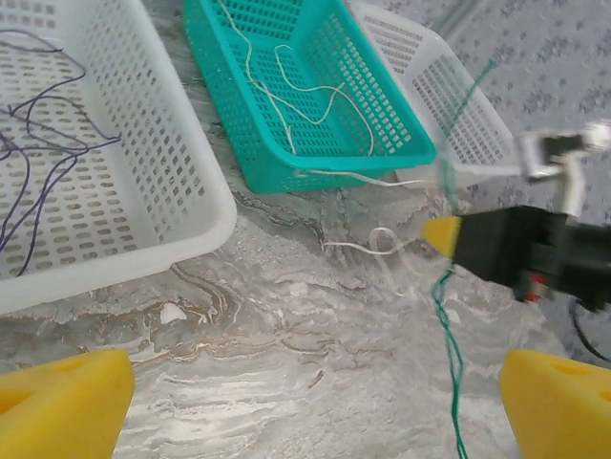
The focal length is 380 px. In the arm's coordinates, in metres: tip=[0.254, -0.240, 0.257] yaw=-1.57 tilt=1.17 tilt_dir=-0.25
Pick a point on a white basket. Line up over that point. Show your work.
White basket: pixel (145, 203)
Spot straight below the gripper: below the picture
Error right in the picture ~ -0.055 m
Error up in the picture ~ 0.194 m
Picture right, in the arm's axes = (cos(yaw), sin(yaw)) = (cos(-1.57), sin(-1.57)) = (0.001, -1.000)
Picture up, in the arm's axes = (-sin(yaw), cos(yaw)) = (1.000, 0.001)
Move = error right * picture right + error up * picture up = -0.055 * (0.001, -1.000) + 0.194 * (1.000, 0.001) = (0.194, 0.055) m
Target = tip + move = (0.254, -0.240) + (0.194, 0.055) = (0.448, -0.185) m
Distance to move = sqrt(0.194**2 + 0.055**2) = 0.202 m
Lined up already (within 0.02 m)? 0.202 >= 0.02, so no
